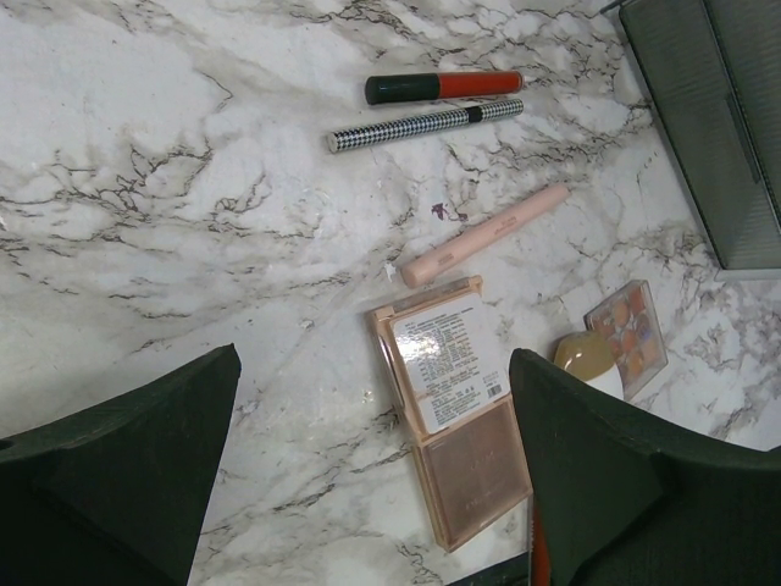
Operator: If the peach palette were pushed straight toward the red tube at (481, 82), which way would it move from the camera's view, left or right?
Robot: Left.
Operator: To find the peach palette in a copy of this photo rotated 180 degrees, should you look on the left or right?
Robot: Left.
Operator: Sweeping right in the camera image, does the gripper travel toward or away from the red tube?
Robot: Toward.
